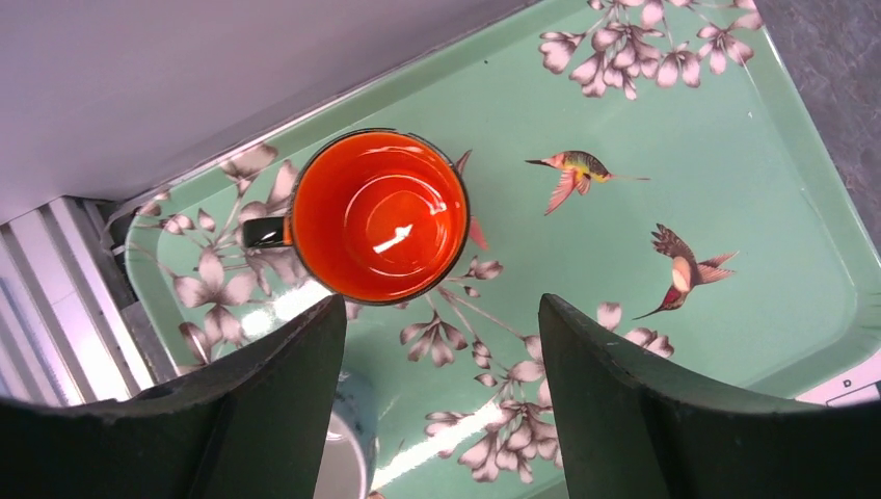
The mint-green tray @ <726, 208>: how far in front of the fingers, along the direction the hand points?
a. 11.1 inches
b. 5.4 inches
b.
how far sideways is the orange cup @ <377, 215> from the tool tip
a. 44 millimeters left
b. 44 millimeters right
a.
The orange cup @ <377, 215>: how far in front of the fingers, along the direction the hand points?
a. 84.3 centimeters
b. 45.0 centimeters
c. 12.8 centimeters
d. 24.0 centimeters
c.
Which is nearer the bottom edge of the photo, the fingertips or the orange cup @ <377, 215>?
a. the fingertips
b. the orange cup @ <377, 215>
a.
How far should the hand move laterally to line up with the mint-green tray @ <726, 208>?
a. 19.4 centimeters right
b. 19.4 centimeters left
a.
